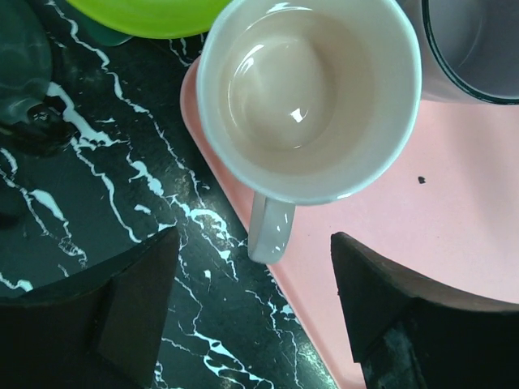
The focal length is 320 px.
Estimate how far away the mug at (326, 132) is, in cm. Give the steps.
Real size ~ 8.2 cm
Edge pixels: (203, 132), (411, 132)
Size in the image = 411 - 203 = 208 px
Depth = focal length * real size / size in the image = 320 * 8.2 / 208 = 12.6 cm
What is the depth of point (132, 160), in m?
0.212
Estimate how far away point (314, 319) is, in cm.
25.4
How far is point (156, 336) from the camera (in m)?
0.116
